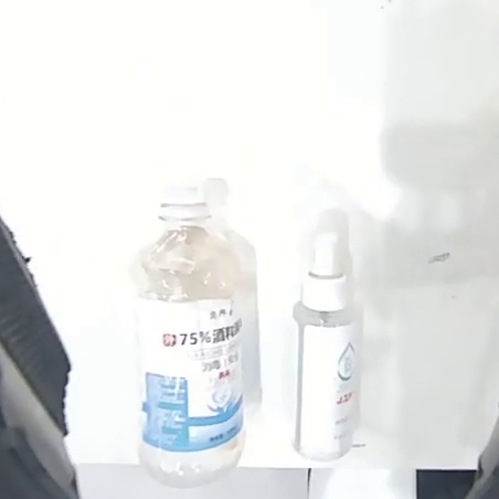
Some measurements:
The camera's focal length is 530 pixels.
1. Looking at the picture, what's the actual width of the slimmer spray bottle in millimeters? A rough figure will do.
around 38 millimetres
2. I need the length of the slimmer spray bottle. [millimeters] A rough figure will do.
around 155 millimetres
